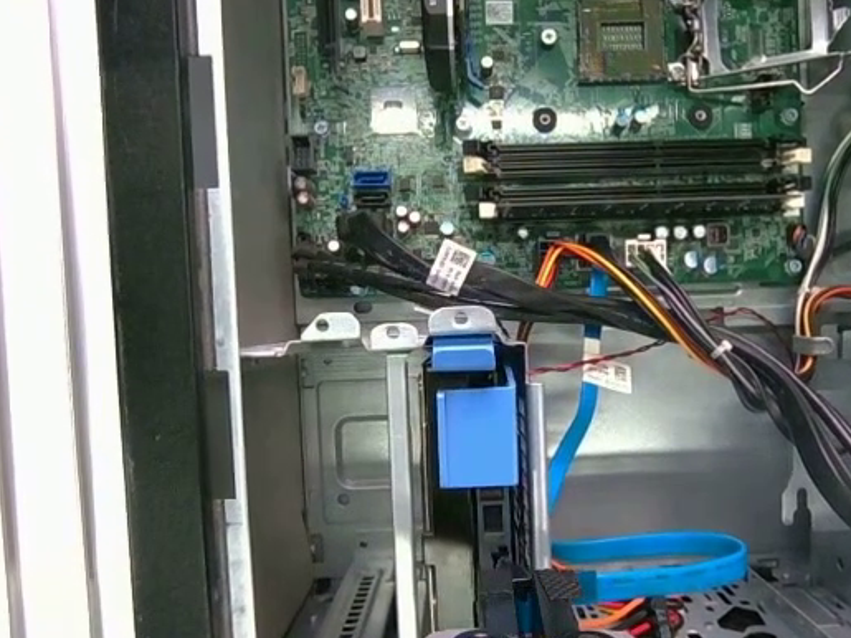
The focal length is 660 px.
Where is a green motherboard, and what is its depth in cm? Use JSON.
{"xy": [557, 93], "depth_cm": 31.1}
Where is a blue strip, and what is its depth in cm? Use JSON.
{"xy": [564, 455], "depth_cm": 26.5}
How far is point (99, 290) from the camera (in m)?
0.33
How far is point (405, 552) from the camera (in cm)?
17.7
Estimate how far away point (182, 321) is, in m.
0.15
